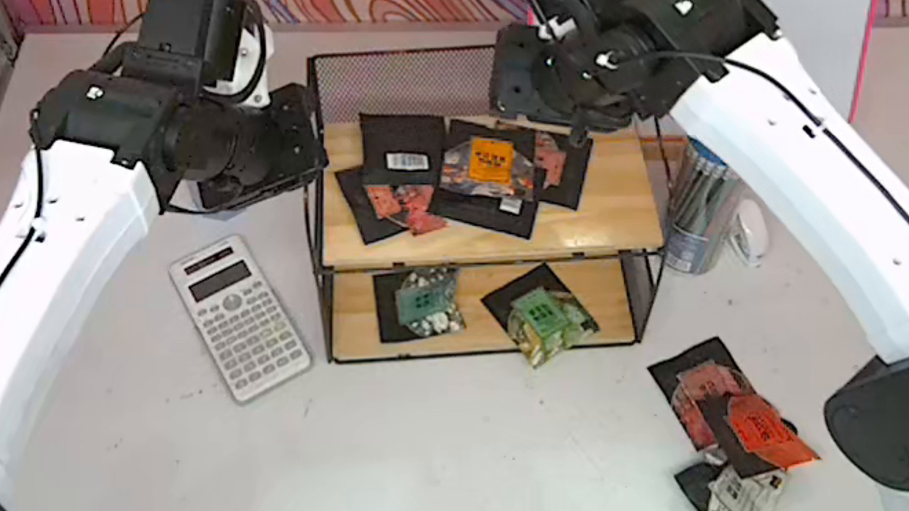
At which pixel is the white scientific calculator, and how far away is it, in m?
(234, 311), 0.971 m
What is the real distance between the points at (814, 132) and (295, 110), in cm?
35.0
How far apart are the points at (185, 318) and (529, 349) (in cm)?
33.2
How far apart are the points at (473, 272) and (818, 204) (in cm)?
51.2
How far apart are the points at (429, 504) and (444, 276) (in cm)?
21.1
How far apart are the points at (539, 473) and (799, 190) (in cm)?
47.4
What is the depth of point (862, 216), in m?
0.521
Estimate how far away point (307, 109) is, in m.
0.722
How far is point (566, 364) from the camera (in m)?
0.940
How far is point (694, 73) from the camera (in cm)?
53.9
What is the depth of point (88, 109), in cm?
55.3
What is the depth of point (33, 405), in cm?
47.5
